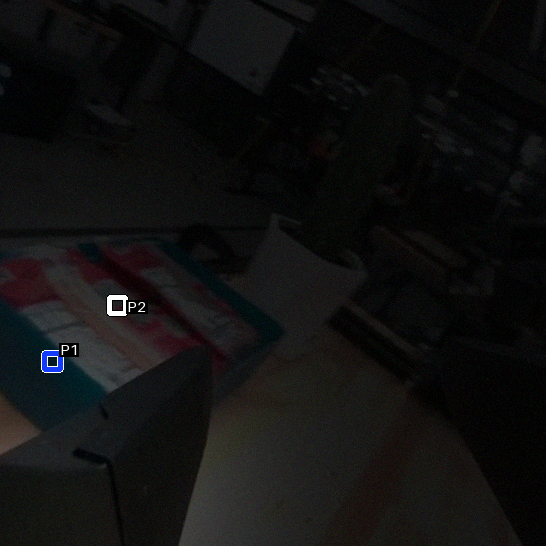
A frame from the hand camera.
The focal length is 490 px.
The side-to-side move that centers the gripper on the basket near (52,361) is 17 centimeters left.
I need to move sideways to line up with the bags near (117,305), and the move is 15 centimeters left.
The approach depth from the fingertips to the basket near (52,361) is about 20 centimeters.
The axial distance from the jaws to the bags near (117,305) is 28 centimeters.
